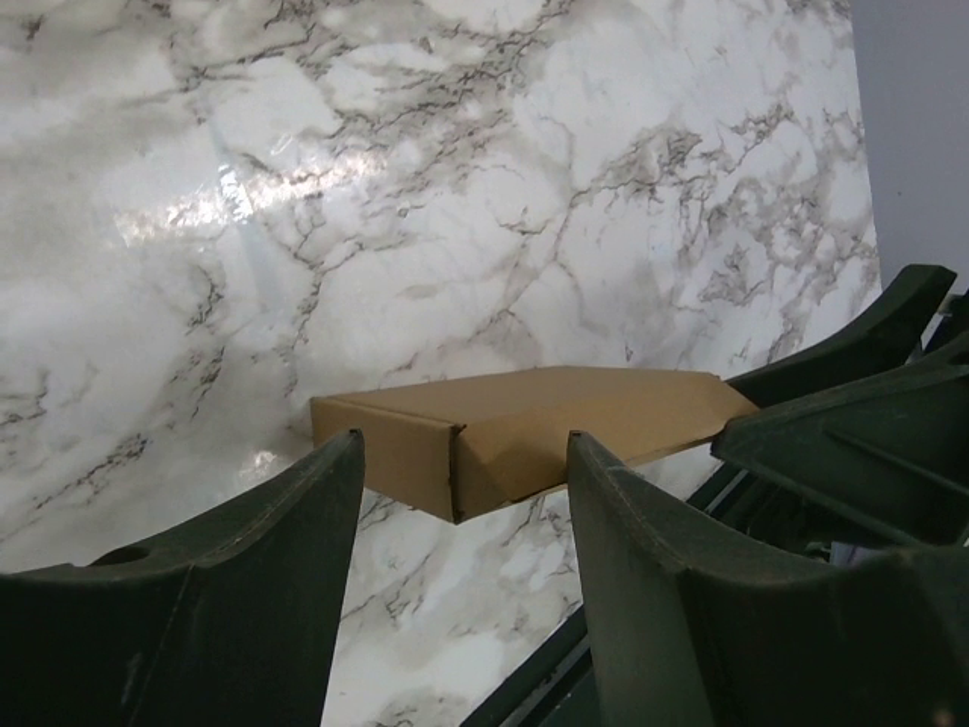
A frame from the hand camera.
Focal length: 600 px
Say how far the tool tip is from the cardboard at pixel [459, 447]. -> 2 millimetres.
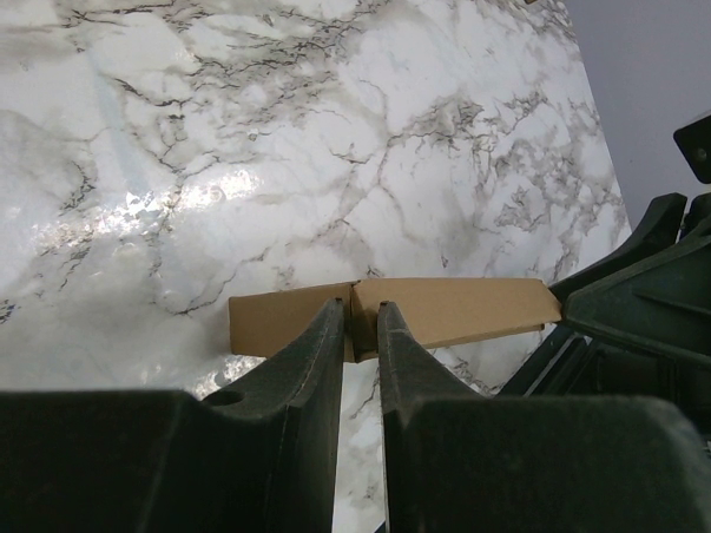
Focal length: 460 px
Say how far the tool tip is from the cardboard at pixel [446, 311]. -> 41 millimetres.
